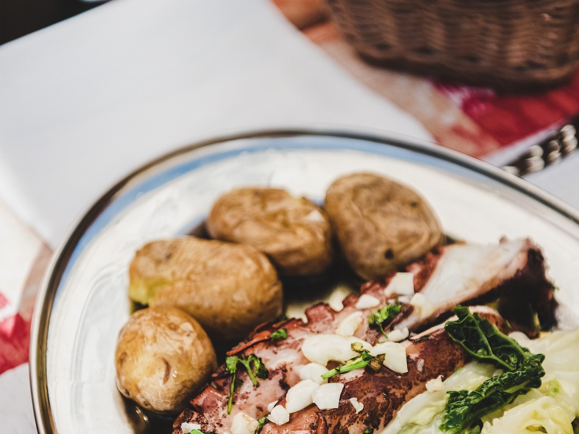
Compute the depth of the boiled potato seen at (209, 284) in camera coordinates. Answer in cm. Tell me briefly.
The boiled potato seen at (209, 284) sits about 39.1cm away.
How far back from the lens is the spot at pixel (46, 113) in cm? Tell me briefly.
I'd estimate 50.2cm.
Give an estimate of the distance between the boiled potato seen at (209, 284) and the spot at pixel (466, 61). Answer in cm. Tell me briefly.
They're about 22.0cm apart.
